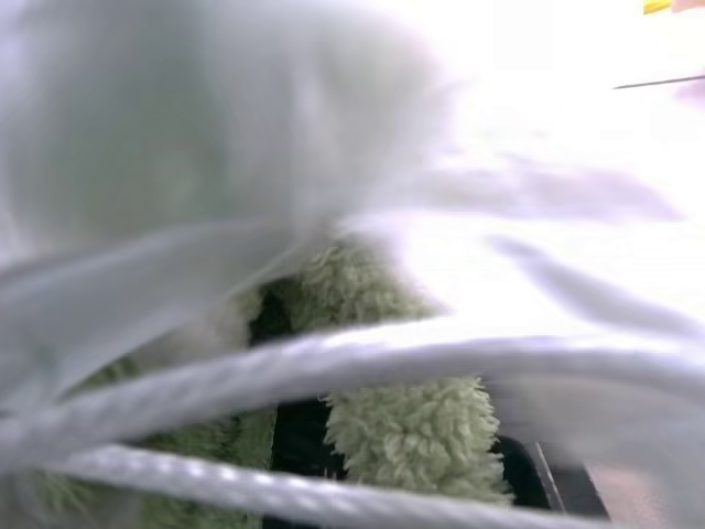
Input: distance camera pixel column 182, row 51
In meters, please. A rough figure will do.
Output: 0.12 m
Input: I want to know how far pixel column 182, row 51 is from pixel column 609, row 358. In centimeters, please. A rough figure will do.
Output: 15 cm
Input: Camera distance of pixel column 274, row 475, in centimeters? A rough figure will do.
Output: 9 cm
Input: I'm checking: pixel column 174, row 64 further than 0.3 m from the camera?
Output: no
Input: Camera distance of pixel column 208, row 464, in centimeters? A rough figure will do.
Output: 9 cm
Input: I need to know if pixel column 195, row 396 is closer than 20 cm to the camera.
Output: yes
